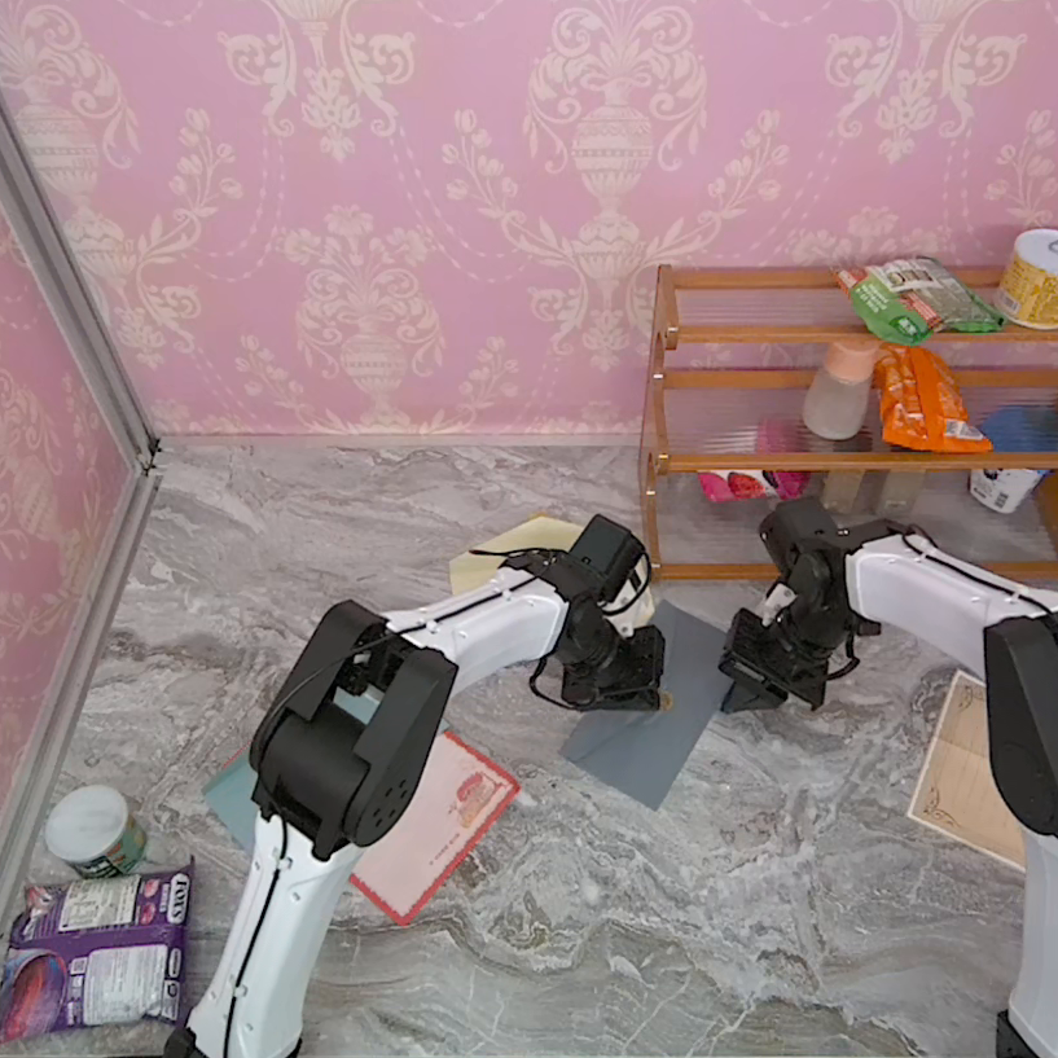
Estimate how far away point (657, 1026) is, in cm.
80.3
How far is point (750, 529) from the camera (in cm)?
114.1
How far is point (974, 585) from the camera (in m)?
0.64
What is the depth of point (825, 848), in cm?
89.7
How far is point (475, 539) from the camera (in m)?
1.13
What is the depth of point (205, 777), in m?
0.94
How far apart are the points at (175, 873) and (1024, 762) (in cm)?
70.9
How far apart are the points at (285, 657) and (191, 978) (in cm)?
32.2
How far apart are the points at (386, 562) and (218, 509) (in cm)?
22.7
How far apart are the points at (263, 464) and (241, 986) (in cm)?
71.6
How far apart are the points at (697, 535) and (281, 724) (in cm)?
65.1
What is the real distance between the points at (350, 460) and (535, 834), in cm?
53.9
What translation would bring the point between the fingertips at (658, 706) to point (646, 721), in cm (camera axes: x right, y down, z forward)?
-1.3, 1.4, -1.0
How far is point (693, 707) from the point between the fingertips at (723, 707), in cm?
3.2
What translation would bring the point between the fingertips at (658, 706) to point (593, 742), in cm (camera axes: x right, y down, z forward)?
-6.7, 3.2, -2.3
